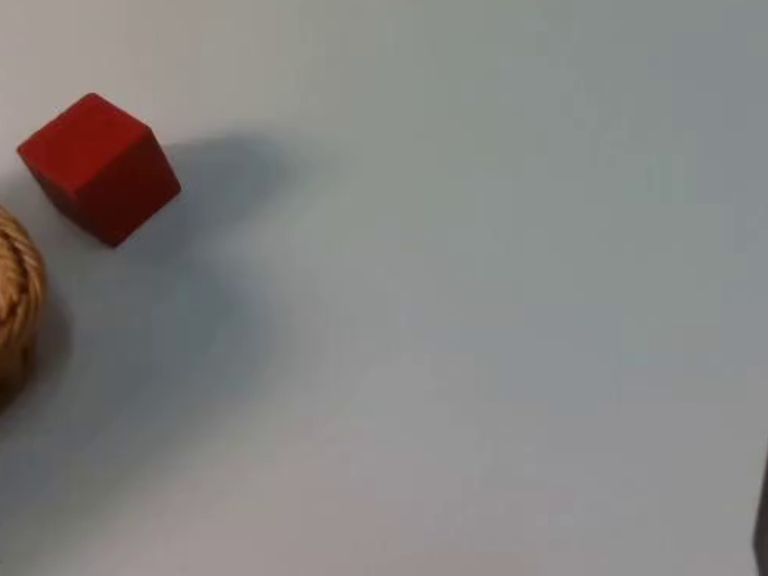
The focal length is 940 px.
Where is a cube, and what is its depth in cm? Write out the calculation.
Location: (101, 166)
Edges: (62, 113), (143, 223)
Size in pixels = √((143 - 62)² + (223 - 113)²) = 137 px
Physical size ≈ 6.8 cm
Distance = focal length × physical size / size in pixels = 940 × 6.8 / 137 = 46.7 cm
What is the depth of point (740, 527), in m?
0.381
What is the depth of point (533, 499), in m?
0.396
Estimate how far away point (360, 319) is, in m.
0.456
